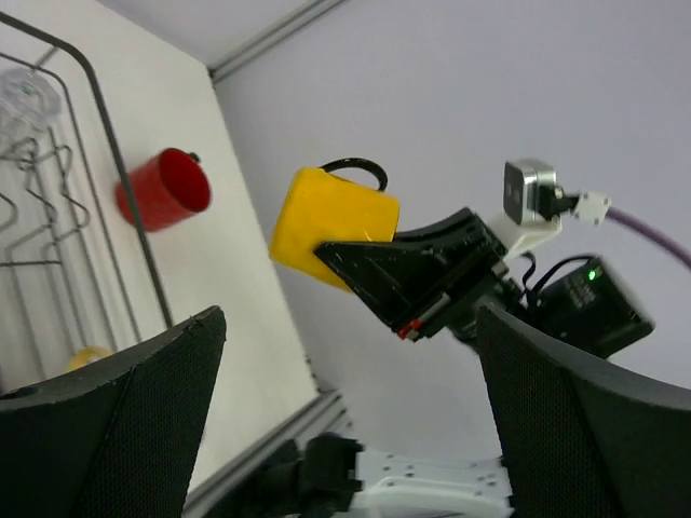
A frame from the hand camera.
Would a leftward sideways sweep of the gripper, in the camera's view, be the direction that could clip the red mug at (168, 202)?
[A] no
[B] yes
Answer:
[B]
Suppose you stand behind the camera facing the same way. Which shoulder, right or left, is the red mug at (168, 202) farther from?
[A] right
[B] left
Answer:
[A]
